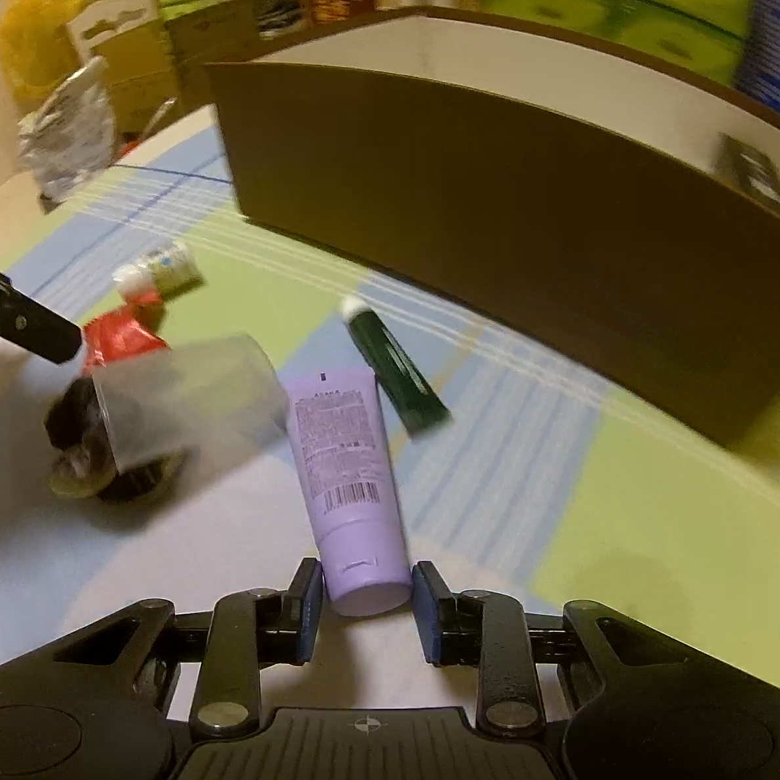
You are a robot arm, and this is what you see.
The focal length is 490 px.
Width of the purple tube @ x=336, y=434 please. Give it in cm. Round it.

It measures about 3 cm.

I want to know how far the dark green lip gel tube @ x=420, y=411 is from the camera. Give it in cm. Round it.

That's 21 cm.

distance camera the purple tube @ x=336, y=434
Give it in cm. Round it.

17 cm or so.

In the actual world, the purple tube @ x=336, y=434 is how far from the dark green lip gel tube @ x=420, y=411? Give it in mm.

About 57 mm.

